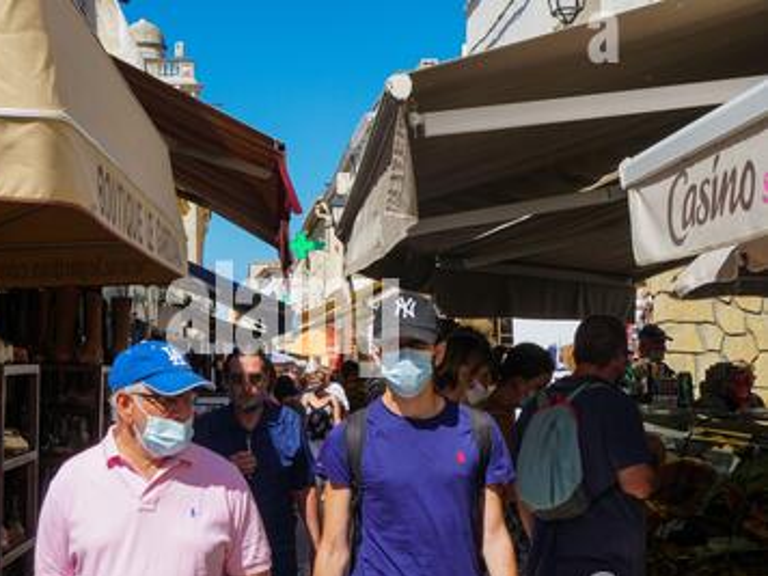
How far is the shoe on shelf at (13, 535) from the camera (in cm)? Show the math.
Endpoints: (11, 520), (11, 549)
Real size: about 13.2 cm
Apparent size = 549 - 520 = 29 px
Focal length: about 1130 px
Depth = focal length * real size / apparent size = 1130 * 13.2 / 29 = 514.3 cm
